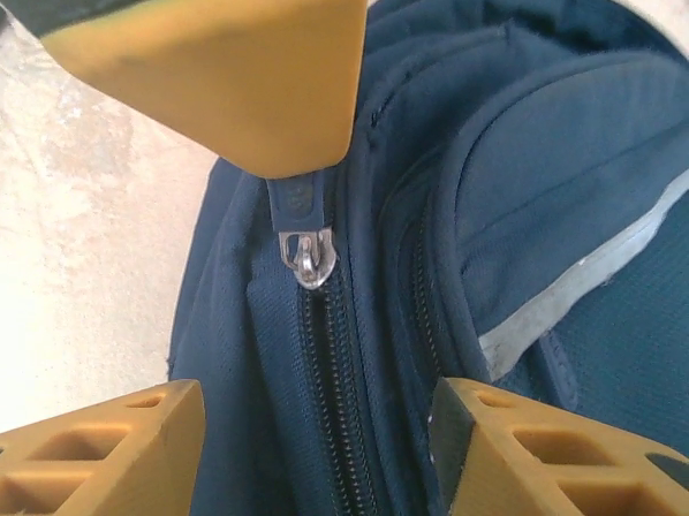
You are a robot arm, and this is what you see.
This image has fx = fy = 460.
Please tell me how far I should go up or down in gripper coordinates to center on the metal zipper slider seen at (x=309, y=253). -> up: 1.1 in
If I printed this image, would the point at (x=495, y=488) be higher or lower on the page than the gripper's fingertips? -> lower
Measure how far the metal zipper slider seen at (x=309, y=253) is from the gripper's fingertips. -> 1.2 in
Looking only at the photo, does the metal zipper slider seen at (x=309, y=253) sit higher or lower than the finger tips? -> higher
